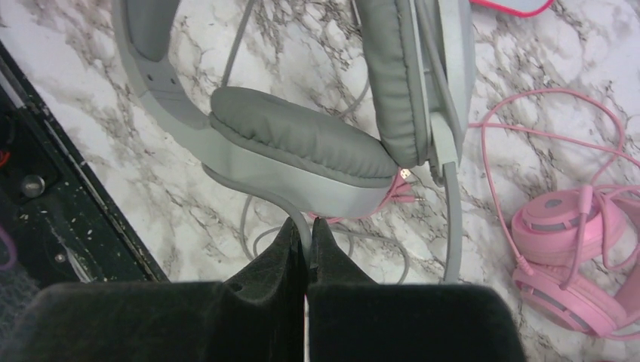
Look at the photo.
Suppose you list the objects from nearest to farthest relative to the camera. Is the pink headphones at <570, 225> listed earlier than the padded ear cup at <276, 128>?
no
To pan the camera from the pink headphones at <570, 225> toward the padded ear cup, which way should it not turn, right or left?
right
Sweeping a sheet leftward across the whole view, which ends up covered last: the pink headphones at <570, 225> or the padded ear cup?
the padded ear cup
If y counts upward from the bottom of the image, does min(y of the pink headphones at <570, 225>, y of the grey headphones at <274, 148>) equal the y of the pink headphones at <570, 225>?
yes
